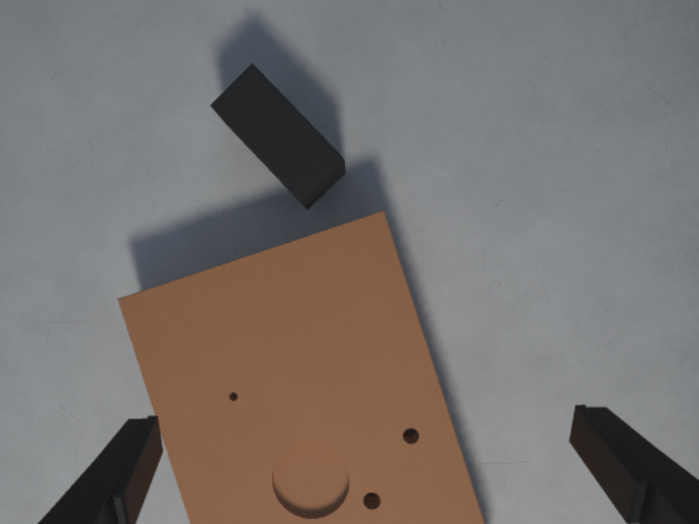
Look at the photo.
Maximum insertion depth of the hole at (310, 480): 0.4 cm
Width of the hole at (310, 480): 4.0 cm
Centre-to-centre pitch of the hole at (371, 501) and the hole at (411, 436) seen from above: 3.9 cm
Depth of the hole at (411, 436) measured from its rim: 1.4 cm
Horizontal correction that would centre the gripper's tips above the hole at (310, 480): 7.7 cm
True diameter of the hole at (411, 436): 0.8 cm
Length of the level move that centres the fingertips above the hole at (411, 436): 5.5 cm
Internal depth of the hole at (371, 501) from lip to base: 1.7 cm
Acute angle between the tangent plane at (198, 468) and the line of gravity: 90°
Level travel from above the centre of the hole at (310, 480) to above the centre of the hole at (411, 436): 5.6 cm
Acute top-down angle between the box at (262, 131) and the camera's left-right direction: 46°
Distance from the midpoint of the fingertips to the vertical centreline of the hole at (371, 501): 8.2 cm
